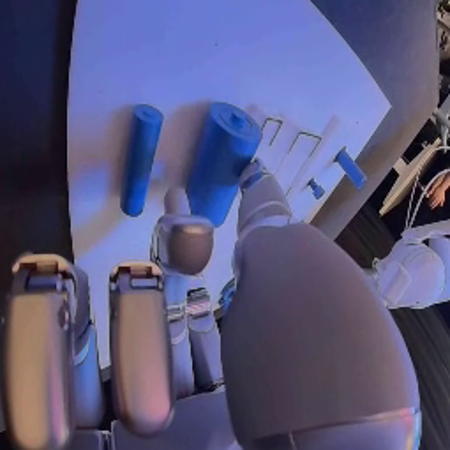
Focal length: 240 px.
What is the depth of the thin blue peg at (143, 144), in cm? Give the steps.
Physical size ≈ 5.0 cm
Opposite edges: (132, 216), (149, 106)
Apparent size = √((149 − 132)² + (216 − 106)²) = 111 px
Depth = focal length × physical size ÷ apparent size = 240 × 5.0 ÷ 111 = 10.8 cm
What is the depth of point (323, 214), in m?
0.453
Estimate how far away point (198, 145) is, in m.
0.138
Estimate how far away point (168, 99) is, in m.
0.108
